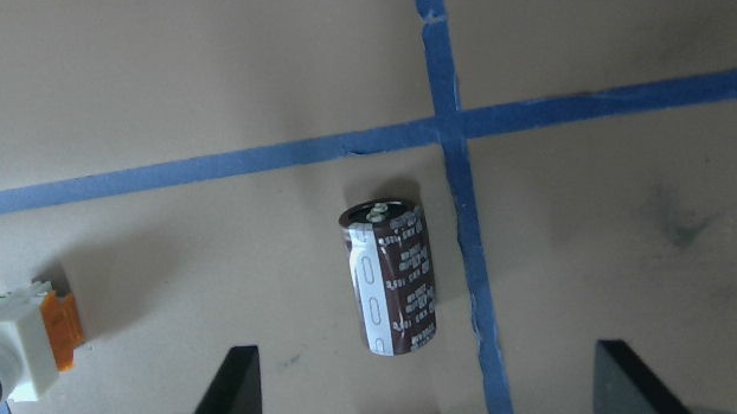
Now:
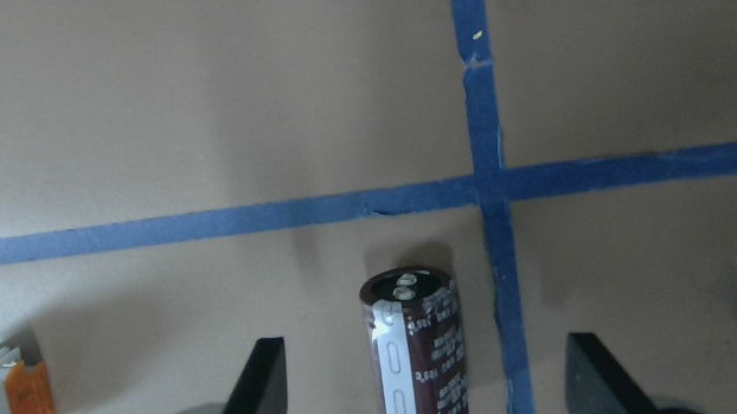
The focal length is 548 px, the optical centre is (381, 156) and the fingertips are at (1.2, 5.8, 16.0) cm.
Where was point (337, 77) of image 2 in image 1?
[313, 35]
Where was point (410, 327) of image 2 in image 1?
[380, 243]
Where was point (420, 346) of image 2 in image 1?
[389, 259]
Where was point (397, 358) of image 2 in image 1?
[370, 270]
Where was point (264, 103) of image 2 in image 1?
[252, 59]
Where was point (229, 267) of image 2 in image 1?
[228, 204]
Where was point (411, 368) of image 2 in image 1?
[382, 278]
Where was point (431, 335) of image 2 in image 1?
[398, 249]
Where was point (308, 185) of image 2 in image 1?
[293, 131]
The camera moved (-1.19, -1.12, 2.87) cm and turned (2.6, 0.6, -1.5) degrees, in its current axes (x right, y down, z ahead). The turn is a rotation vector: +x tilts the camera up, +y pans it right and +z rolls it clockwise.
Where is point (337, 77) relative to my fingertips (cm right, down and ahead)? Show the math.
Same point in image 1: (313, 35)
Lens distortion: small
Corrected for the turn = (313, 35) rotated by (-2.6, -0.6, 1.5) degrees = (311, 59)
Disparity in x = 311 - 337 = -26 px
Pixels from centre = 311 - 381 = -70 px
Depth = (focal length × move right - pixels from centre × move ahead) / disparity = (548 × (-1.19) - (-70) × 2.87) / (-26) = (-652.12 - (-200.9)) / (-26) = -451.22 / (-26) = 17.4 cm
Right of the camera = (x - centre x) × depth / focal length = (337 - 381) × 17.4 / 548 = -1.4 cm
Down from the camera = (y - centre y) × depth / focal length = (77 - 156) × 17.4 / 548 = -2.5 cm
Offset = (right, down, depth) - fingertips = (-1.4, -2.5, 17.4) - (1.2, 5.8, 16.0) = (-2.6, -8.3, 1.4) cm
Between the fingers? no
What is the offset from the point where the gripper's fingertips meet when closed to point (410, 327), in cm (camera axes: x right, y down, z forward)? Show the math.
Same point in image 1: (380, 243)
Lens distortion: small
Corrected for the turn = (380, 243) rotated by (-2.6, -0.6, 1.5) degrees = (372, 269)
Disparity in y = 269 - 327 = -58 px
Pixels from centre = 269 - 156 = 113 px
Depth = (focal length × move down - pixels from centre × move ahead) / disparity = (548 × (-1.12) - 113 × 2.87) / (-58) = (-613.76 - 324.31) / (-58) = -938.07 / (-58) = 16.2 cm
Right of the camera = (x - centre x) × depth / focal length = (410 - 381) × 16.2 / 548 = 0.9 cm
Down from the camera = (y - centre y) × depth / focal length = (327 - 156) × 16.2 / 548 = 5.1 cm
Offset = (right, down, depth) - fingertips = (0.9, 5.1, 16.2) - (1.2, 5.8, 16.0) = (-0.3, -0.7, 0.2) cm
Between the fingers? yes
